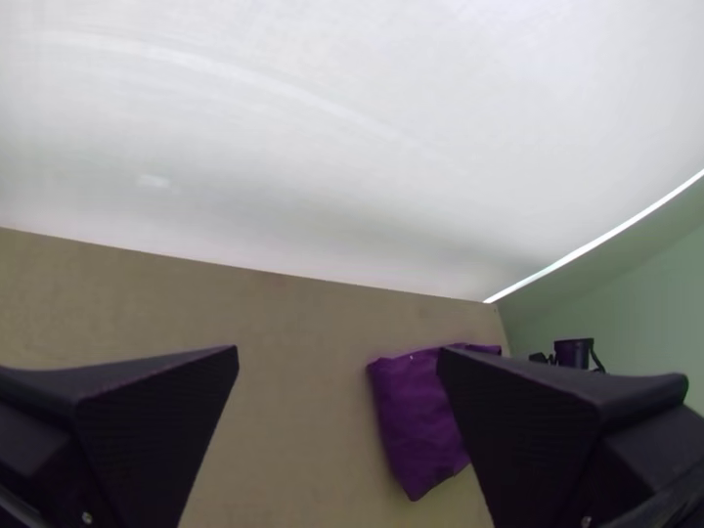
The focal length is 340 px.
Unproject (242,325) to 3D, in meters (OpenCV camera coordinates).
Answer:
(-0.137, 0.077, 0.406)

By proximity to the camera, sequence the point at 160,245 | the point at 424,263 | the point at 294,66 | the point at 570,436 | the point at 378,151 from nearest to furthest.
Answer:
1. the point at 570,436
2. the point at 294,66
3. the point at 378,151
4. the point at 160,245
5. the point at 424,263

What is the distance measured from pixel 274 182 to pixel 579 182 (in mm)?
534

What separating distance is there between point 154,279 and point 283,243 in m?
0.21

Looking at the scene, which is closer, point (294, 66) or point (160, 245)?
point (294, 66)

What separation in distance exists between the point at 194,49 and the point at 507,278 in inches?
34.57

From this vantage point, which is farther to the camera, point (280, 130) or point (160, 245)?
point (160, 245)

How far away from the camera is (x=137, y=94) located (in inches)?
9.00

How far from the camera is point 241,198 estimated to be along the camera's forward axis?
39.6 cm

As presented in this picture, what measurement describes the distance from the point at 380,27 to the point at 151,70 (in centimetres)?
19.8

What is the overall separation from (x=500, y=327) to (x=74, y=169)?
909mm

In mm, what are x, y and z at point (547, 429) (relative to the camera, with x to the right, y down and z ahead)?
(40, 33, 54)

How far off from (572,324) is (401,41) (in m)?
1.78

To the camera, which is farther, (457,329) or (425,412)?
(457,329)

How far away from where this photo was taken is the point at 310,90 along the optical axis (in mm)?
283

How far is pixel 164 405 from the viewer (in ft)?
0.20

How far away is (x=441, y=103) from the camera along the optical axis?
325 mm

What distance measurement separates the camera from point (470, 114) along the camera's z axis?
1.134 ft

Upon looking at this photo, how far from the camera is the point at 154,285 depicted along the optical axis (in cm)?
35.6

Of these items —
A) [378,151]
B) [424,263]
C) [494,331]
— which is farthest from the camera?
[494,331]

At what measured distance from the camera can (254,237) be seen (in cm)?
47.7

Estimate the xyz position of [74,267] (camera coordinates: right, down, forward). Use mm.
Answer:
(-322, 2, 296)

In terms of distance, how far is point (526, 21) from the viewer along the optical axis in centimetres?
23.0
